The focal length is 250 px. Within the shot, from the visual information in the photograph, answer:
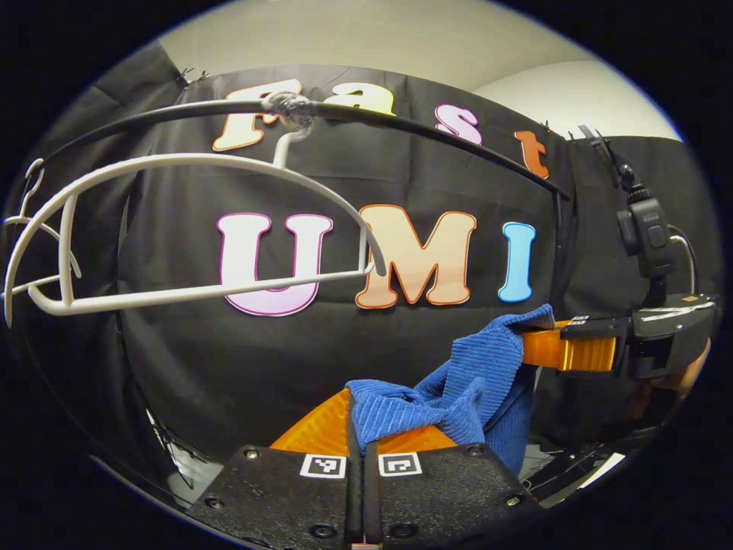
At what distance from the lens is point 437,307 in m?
0.670

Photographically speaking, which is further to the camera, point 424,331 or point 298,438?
point 424,331

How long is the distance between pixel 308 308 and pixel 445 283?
0.387m

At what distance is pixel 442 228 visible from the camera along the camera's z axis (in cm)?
65.5

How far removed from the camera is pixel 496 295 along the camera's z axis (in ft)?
2.259

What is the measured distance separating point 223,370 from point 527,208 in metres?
1.113

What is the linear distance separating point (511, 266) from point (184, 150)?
113.9 centimetres

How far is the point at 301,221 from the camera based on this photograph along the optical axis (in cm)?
62.7

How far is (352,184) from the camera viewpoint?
612mm

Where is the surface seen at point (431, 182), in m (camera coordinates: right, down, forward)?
(0.192, -0.308, 0.650)

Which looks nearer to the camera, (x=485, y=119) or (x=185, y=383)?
(x=185, y=383)

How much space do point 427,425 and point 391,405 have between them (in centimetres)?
2.2

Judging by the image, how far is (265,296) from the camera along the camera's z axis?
58.9 cm

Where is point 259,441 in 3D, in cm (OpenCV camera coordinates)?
(-34.7, 61.9, 56.5)

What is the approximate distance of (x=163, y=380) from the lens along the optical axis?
485 millimetres

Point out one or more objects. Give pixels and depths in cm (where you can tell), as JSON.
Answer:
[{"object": "bare white plastic hanger", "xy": [192, 229]}, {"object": "black rail", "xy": [405, 122], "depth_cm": 19.4}, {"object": "blue ribbed cloth garment", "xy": [459, 389]}]

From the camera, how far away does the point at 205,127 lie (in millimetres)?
531

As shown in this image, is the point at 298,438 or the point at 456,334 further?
the point at 456,334
